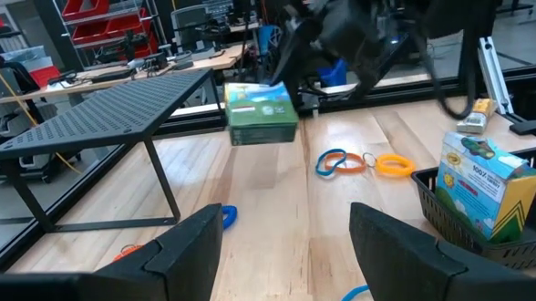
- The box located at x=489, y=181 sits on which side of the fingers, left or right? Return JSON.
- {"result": "right"}
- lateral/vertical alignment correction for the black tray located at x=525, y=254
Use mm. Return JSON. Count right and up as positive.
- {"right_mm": 205, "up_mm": -92}
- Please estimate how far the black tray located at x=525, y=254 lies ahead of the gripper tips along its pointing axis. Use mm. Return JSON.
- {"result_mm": 104}
